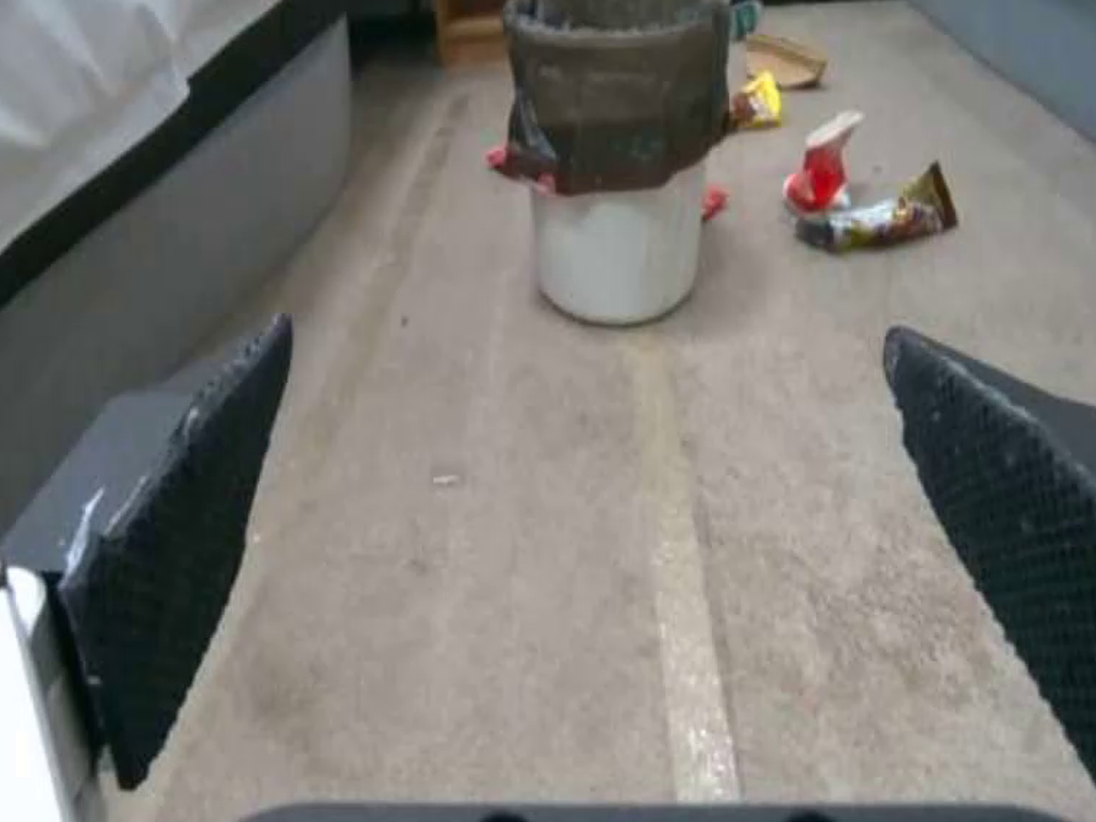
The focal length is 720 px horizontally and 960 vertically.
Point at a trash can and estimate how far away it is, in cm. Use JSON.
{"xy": [616, 54], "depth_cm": 70.5}
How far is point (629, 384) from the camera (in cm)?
75.8
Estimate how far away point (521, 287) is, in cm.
93.4
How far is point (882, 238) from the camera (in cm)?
92.3
